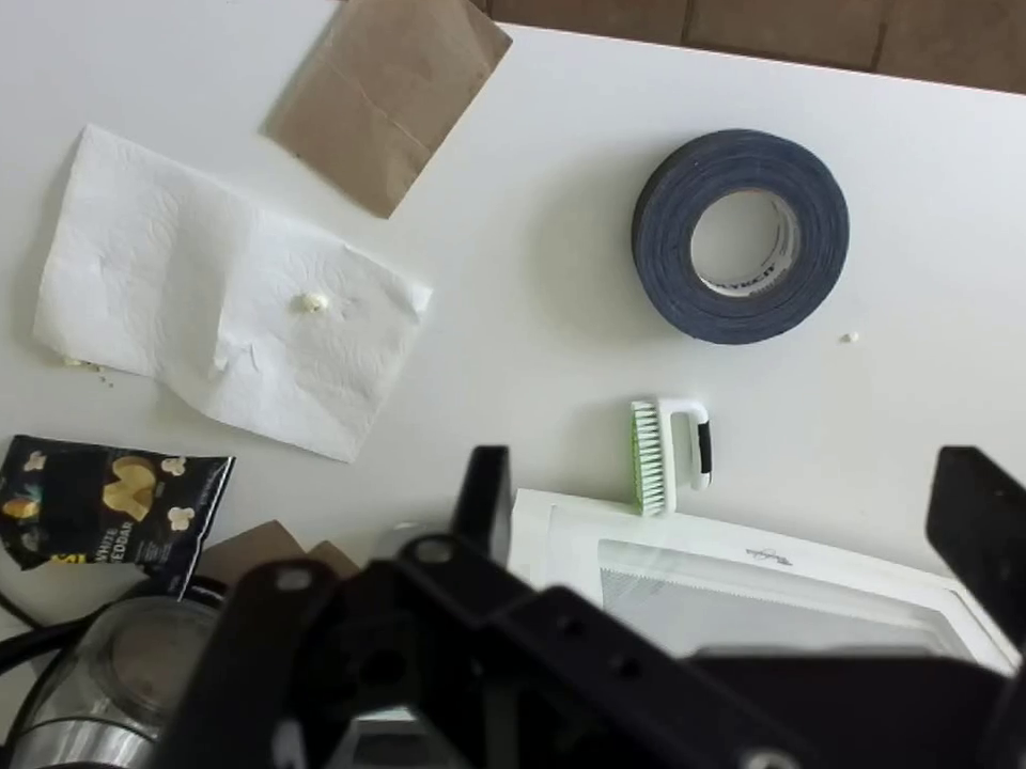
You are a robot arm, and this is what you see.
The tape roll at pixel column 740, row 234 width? The breadth of the tape roll at pixel column 740, row 234 is about 0.159 m.
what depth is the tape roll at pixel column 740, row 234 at The z-distance from the camera to the tape roll at pixel column 740, row 234 is 0.607 m.
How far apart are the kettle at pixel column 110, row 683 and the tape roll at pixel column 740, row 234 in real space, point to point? The Euclidean distance from the kettle at pixel column 110, row 683 to the tape roll at pixel column 740, row 234 measures 0.598 m.
